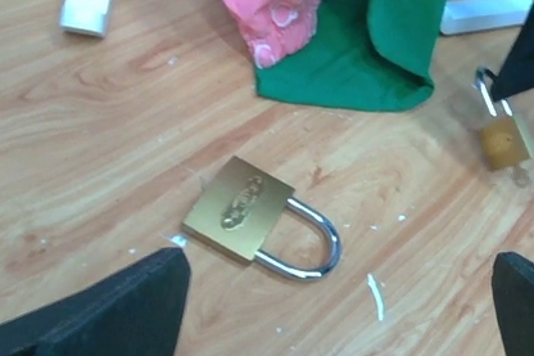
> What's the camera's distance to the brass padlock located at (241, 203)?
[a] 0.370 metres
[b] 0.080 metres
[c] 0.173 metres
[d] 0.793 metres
a
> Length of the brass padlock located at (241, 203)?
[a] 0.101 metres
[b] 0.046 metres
a
